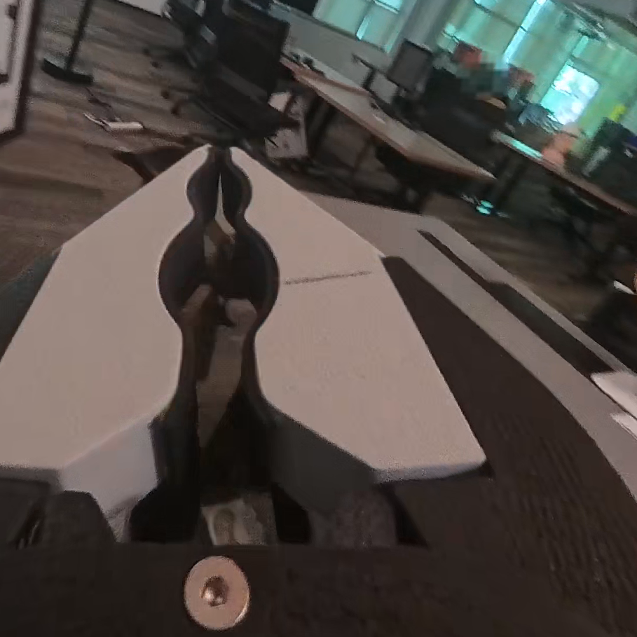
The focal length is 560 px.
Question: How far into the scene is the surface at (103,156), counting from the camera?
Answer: Its depth is about 272.8 centimeters.

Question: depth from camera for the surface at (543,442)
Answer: 7.7 centimeters, roughly.

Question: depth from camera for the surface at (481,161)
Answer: Somewhere near 378.9 centimeters.

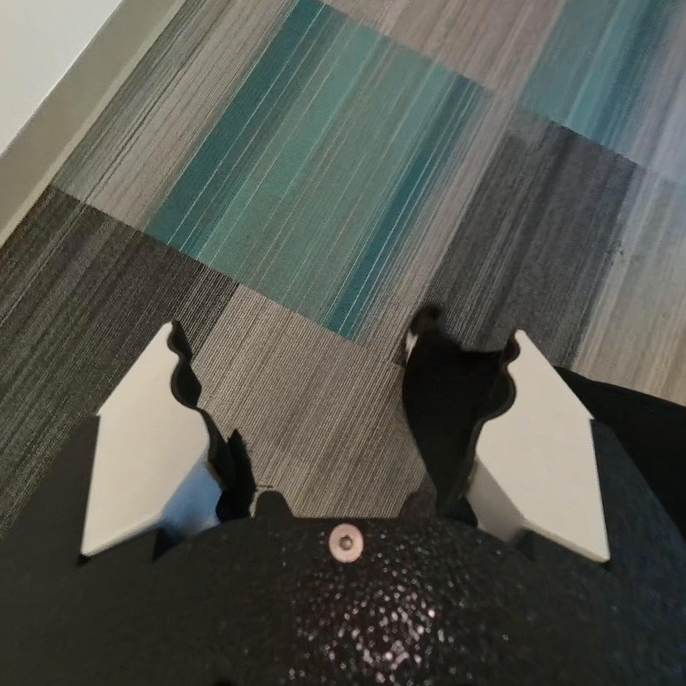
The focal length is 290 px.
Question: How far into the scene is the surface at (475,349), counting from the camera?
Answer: Its depth is about 79.4 centimeters.

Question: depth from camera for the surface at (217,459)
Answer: 6.9 centimeters, roughly.

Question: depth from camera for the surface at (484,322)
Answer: Somewhere near 80.6 centimeters.

